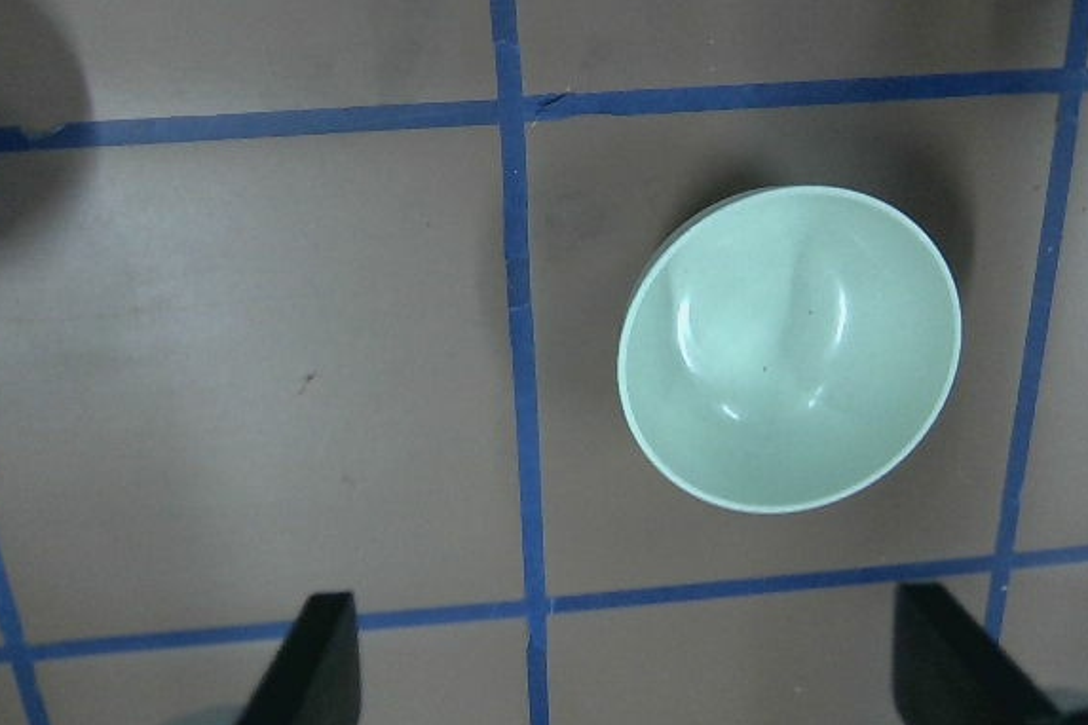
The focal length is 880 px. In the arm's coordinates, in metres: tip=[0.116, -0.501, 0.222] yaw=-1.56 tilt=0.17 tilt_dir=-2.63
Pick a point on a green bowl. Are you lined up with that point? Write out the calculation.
Green bowl: pixel (788, 346)
Spot straight below the gripper: (539, 289)
Gap right in the image: about 0.110 m
Gap up in the image: about -0.031 m
Image right, in the arm's axes = (cos(yaw), sin(yaw)) = (cos(-1.56), sin(-1.56)) = (0.011, -1.000)
Image up, in the arm's axes = (-sin(yaw), cos(yaw)) = (1.000, 0.011)
Move = gap right * image right + gap up * image up = 0.110 * (0.011, -1.000) + (-0.031) * (1.000, 0.011) = (-0.030, -0.110) m
Target = tip + move = (0.116, -0.501) + (-0.030, -0.110) = (0.086, -0.611) m
Length of the move = sqrt((-0.030)^2 + (-0.110)^2) = 0.114 m
Lined up (within 0.02 m)? 0.114 >= 0.02, so no
